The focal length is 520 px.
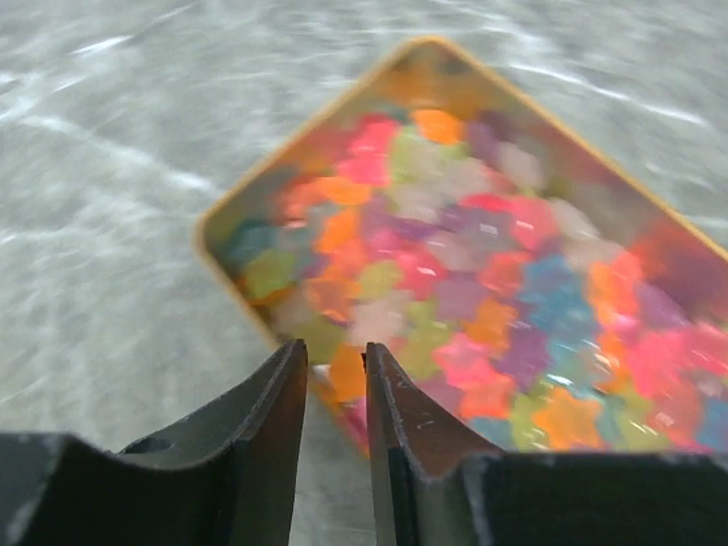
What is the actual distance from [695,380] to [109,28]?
324 mm

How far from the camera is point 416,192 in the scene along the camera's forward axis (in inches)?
8.24

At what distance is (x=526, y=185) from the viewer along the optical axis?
205mm

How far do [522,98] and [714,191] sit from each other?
3.33 inches

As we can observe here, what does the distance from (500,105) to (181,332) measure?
0.524 feet

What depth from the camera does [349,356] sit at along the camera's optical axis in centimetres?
19.3

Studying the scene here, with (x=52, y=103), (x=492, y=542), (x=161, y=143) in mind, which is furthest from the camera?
(x=52, y=103)

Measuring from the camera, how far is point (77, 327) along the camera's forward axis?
0.229 meters

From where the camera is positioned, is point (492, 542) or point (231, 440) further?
point (231, 440)

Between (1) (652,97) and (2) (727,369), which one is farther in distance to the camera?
(1) (652,97)

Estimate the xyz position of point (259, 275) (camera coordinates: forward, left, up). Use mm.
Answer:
(205, 41, -1)

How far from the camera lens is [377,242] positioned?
20.4 cm

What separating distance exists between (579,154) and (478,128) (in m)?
0.042

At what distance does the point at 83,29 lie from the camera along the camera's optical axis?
28.8 cm

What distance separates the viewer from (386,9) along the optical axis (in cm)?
25.7

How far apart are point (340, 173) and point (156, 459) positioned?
165 millimetres

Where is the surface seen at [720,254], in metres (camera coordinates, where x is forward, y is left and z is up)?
(0.173, -0.119, 0.006)

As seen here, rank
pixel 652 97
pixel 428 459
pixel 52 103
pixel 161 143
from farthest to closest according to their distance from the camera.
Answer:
pixel 52 103 > pixel 161 143 > pixel 652 97 > pixel 428 459

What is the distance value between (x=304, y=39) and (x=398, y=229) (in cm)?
12.1

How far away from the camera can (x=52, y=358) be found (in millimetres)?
226

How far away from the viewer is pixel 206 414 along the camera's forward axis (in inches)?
3.52

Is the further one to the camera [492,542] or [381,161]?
[381,161]

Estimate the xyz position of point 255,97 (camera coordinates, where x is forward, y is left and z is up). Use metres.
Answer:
(0.253, 0.053, 0.085)
